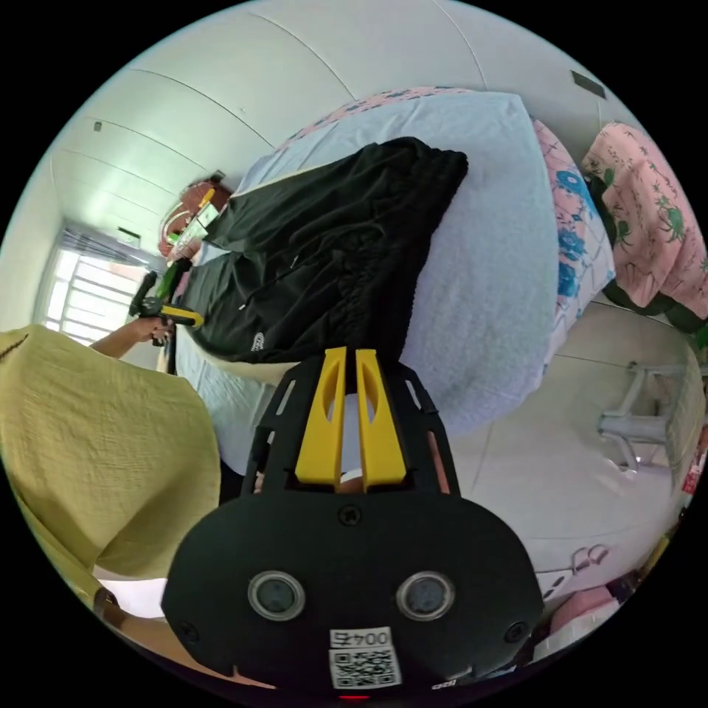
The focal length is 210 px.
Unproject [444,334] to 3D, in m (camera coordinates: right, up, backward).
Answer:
(0.087, 0.022, -0.184)

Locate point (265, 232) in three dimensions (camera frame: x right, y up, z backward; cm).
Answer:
(-19.3, 27.6, -38.1)

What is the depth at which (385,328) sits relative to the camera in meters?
0.188

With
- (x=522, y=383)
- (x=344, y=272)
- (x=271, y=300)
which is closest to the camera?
(x=522, y=383)

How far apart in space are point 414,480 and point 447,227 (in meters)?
0.248

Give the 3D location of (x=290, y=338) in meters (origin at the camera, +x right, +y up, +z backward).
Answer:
(-0.079, 0.024, -0.253)

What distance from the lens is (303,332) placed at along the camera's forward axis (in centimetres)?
24.1

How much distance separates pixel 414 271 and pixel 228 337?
1.181ft

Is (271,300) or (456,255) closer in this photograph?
(456,255)

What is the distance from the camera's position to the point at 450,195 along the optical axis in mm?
190

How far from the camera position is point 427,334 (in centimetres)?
19.2

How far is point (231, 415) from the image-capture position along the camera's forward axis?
34.2 centimetres

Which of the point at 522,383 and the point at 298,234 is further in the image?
the point at 298,234

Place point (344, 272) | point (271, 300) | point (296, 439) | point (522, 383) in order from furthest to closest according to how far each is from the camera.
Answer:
point (271, 300) → point (344, 272) → point (522, 383) → point (296, 439)

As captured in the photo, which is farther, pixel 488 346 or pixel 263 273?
pixel 263 273

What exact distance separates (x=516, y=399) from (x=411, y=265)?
165 mm

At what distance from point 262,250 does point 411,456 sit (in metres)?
0.434

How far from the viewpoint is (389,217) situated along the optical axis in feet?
0.643

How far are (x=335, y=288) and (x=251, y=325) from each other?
19.5 cm

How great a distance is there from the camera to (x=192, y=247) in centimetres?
137.5

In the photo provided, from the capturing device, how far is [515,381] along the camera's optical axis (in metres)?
0.148

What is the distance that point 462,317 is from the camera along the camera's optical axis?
0.177m

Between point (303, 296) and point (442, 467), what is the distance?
0.784 feet
